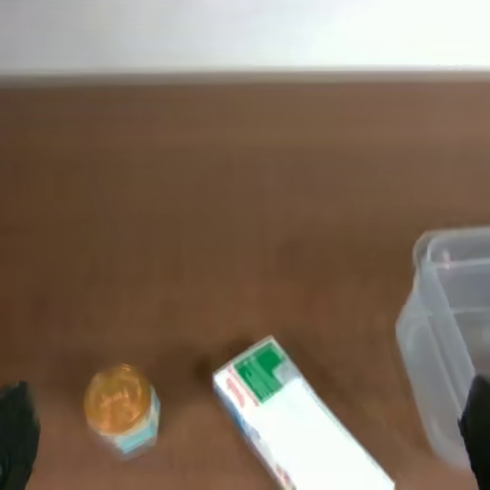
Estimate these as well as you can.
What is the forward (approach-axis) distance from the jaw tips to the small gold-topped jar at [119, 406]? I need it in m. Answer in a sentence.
The approach-axis offset between the TCP and the small gold-topped jar at [119, 406] is 0.124 m.

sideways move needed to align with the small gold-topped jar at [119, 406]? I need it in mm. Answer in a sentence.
I need to move sideways to line up with the small gold-topped jar at [119, 406], and the move is 81 mm to the left.

